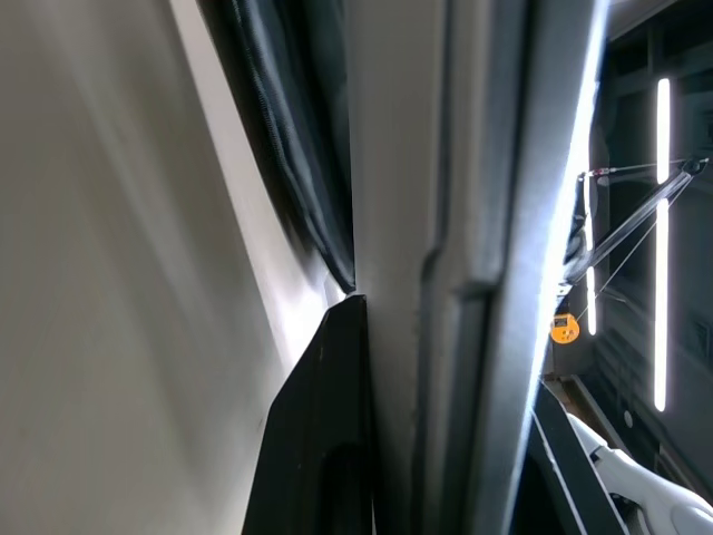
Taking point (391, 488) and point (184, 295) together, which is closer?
point (391, 488)

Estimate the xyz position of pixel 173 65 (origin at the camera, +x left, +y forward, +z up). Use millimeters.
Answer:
(48, 114, 51)

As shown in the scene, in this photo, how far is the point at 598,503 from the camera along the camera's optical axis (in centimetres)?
5.8

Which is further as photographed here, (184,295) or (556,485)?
(184,295)

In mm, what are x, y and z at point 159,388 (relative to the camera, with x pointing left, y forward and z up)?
(40, 88, -25)

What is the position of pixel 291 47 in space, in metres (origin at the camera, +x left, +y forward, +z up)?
(0.024, 0.154, 0.075)

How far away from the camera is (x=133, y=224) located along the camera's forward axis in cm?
9.0

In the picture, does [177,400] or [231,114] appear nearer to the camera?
[177,400]

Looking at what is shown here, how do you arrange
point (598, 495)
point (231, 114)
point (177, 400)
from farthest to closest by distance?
1. point (231, 114)
2. point (177, 400)
3. point (598, 495)

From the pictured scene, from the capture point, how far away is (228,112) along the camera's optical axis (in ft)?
0.482

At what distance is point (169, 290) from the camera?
0.315ft

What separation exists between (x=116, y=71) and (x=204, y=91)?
40 millimetres

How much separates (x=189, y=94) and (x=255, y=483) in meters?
0.104

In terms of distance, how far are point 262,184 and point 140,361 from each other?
97 mm

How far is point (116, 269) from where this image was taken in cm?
8.3

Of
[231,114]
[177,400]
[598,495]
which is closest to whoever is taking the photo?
[598,495]

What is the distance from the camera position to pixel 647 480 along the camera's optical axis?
0.325m

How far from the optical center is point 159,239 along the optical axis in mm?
96

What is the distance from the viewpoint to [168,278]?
96 mm

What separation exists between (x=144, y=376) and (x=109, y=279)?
2.0 centimetres

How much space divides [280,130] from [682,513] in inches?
14.22

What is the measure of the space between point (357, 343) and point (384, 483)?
0.021 m

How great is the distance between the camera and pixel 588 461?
0.062 meters
